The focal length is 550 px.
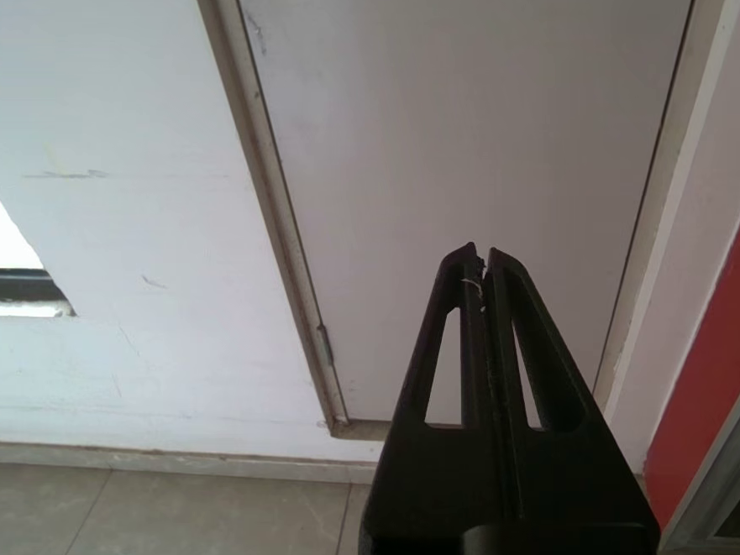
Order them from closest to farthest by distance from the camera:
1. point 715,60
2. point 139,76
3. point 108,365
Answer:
1. point 715,60
2. point 139,76
3. point 108,365

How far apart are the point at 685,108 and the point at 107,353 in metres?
1.00

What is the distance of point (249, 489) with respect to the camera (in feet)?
4.04

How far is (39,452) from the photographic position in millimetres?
1310

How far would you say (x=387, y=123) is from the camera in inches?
26.81

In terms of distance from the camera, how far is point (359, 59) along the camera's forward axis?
63.7 centimetres

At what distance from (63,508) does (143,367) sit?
0.47 meters

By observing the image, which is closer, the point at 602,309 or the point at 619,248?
the point at 619,248

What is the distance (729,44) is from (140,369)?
40.55 inches

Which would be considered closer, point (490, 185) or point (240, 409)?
point (490, 185)

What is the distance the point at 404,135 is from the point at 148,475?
3.368 feet

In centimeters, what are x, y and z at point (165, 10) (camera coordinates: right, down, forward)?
(-21.4, -28.3, 61.3)

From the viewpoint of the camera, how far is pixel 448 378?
98.0 cm

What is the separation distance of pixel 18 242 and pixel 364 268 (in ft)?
1.96

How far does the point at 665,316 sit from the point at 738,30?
40.2 cm

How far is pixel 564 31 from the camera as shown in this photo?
22.57 inches

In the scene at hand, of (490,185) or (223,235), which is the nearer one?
(490,185)

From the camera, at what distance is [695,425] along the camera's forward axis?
755 millimetres

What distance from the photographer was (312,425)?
1.09m

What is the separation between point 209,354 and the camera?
3.253ft

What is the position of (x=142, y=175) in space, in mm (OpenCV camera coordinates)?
(-296, -133, 760)

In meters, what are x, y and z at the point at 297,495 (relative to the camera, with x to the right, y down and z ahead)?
(-0.154, 0.477, 1.207)

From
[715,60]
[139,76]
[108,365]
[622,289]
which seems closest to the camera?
[715,60]
